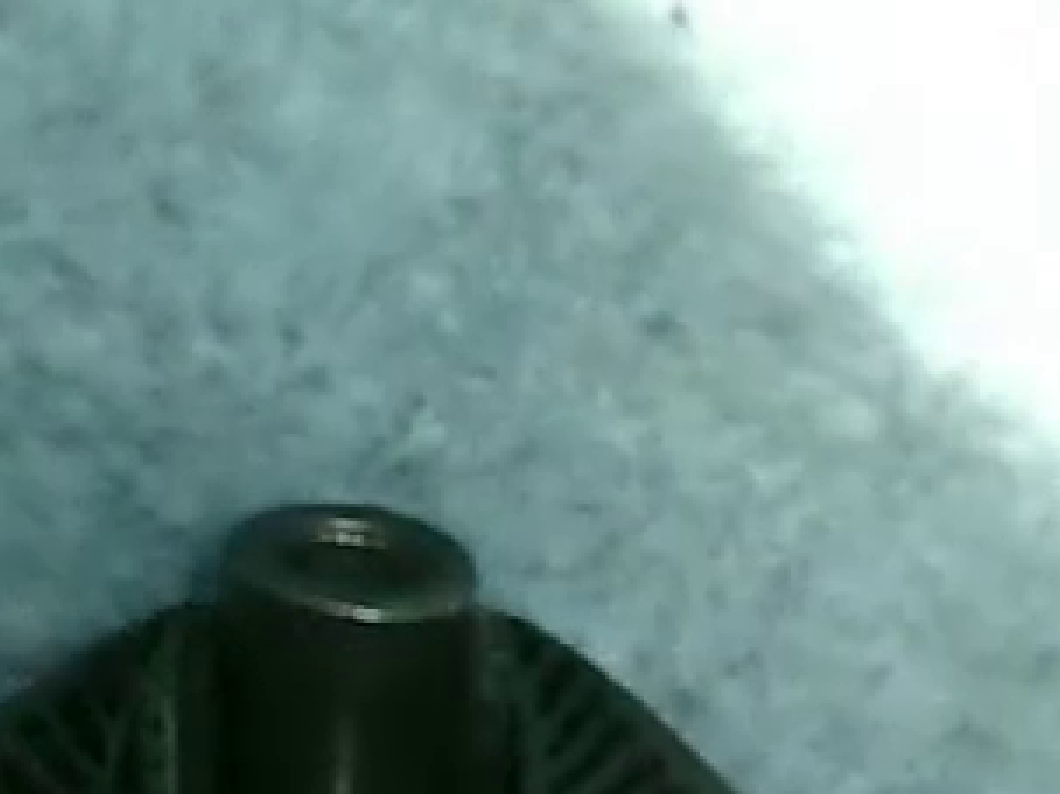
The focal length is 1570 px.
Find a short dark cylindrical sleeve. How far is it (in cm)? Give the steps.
Position in the image: (327, 788)
Endpoints: (202, 756), (449, 783)
Size in the image = sqrt((449 - 202)^2 + (783 - 756)^2) = 248 px
Physical size ≈ 1.7 cm
Distance = focal length * physical size / size in the image = 1570 * 1.7 / 248 = 10.8 cm
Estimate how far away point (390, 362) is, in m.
0.106
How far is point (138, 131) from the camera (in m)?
0.101
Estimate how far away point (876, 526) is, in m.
0.109
